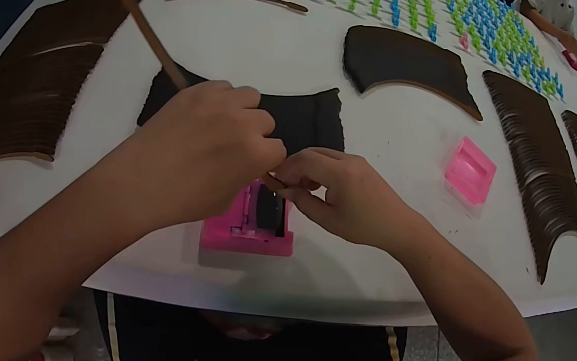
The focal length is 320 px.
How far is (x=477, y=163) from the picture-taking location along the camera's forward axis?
1.677 feet

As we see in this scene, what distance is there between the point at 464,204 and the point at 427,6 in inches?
22.65

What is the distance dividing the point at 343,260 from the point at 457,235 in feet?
0.674

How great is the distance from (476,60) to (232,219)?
717 millimetres

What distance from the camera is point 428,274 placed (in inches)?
11.63

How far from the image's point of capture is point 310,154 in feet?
0.997

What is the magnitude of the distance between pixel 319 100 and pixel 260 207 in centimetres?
22.2

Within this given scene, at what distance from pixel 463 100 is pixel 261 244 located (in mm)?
511

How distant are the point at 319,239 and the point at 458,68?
0.532 m

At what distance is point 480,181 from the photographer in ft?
1.640

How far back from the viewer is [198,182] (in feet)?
0.623

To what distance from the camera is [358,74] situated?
54.0 cm

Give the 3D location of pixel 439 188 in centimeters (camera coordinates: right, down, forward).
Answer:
(24.8, 1.1, 48.1)

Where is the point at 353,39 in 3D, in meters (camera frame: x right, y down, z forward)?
(0.133, -0.285, 0.589)

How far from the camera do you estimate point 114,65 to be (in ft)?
1.521

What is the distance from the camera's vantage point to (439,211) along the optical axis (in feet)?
1.525

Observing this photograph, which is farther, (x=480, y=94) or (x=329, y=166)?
(x=480, y=94)

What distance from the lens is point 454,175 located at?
494 millimetres

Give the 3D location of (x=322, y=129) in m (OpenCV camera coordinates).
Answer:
(0.052, -0.078, 0.482)
